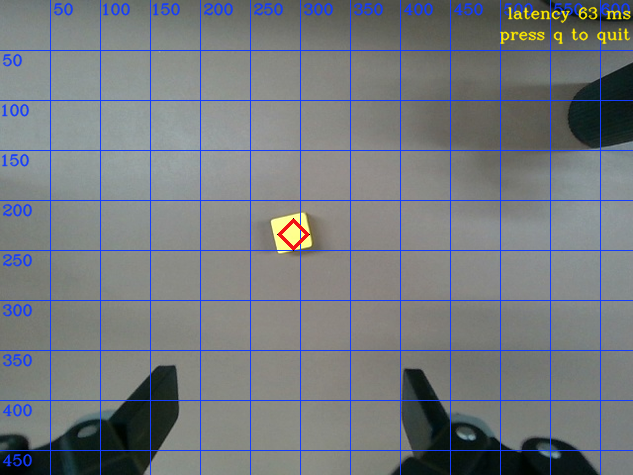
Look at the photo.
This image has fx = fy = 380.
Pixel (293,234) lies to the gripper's left.
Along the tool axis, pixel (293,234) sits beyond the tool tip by 38.1 centimeters.
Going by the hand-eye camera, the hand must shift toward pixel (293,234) up.
